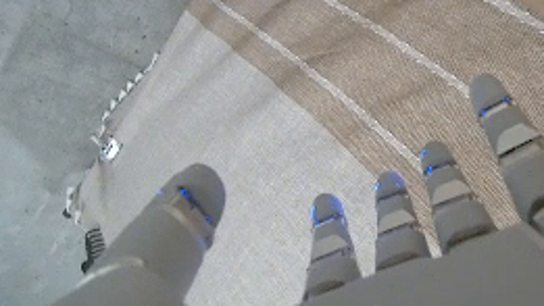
[request] What's the distance to the point at (351, 98) from the camera position?
[reply] approximately 0.692 m
[request] Please report the distance between the lens and the point at (322, 130).
[reply] approximately 0.720 m
[request] which one is more distant the point at (109, 136) or the point at (297, 142)
[reply] the point at (109, 136)
[request] Of the point at (30, 13) and the point at (267, 134), which is a longer way from the camera?
[reply] the point at (30, 13)
